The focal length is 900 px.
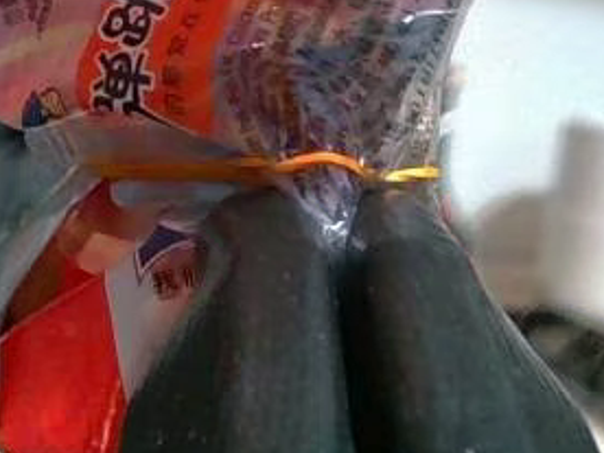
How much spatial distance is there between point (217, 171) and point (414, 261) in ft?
0.095

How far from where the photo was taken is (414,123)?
90 millimetres

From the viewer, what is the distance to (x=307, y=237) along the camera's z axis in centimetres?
8.1

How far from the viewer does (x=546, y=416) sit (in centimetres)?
6.4

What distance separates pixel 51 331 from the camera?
0.112 meters

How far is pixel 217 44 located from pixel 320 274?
2.8cm

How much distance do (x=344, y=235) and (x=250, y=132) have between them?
0.053ft

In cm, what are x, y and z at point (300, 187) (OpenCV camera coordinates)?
(0.0, -0.4, 8.9)

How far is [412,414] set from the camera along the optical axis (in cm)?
6.3

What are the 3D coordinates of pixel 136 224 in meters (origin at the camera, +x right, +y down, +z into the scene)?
(-0.019, 0.000, 0.101)

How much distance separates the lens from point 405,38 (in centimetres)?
8.7

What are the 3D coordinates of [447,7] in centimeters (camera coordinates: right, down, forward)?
(1.4, -2.1, 8.6)

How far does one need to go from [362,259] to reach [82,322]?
4.5 centimetres

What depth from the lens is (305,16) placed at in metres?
0.086

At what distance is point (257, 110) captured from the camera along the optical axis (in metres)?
0.091

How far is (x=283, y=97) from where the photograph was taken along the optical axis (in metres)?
0.089
